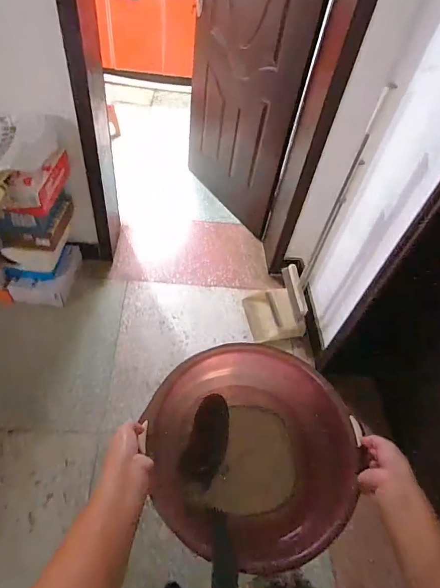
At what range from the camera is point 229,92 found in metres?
1.90

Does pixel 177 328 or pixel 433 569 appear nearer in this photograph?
pixel 433 569

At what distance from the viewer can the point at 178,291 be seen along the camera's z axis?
181.0 centimetres

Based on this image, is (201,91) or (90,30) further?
(201,91)

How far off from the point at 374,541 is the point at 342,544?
4.7 centimetres

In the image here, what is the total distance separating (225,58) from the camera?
1790 millimetres

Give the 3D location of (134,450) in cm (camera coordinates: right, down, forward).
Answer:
(-11.2, 20.6, 46.7)

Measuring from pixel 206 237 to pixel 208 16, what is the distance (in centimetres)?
109.2

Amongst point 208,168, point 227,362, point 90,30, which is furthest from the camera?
point 208,168

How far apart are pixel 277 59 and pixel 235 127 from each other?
471mm

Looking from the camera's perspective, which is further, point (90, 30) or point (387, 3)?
point (90, 30)

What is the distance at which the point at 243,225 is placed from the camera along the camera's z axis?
7.191 feet

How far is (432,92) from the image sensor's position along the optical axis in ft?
3.13

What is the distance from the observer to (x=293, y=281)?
1.63m

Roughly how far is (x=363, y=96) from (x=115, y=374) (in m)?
1.41

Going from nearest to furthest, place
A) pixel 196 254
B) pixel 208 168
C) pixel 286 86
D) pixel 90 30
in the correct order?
pixel 90 30, pixel 286 86, pixel 196 254, pixel 208 168

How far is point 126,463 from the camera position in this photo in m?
0.44

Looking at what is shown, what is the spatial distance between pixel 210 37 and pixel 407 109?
4.022 feet

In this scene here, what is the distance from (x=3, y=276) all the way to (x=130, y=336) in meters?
0.60

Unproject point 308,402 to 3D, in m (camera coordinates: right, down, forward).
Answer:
(0.161, 0.199, 0.649)

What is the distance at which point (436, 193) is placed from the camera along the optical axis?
0.91 m

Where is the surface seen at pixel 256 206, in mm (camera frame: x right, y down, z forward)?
(210, -500, 2044)

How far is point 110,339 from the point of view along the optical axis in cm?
162.4
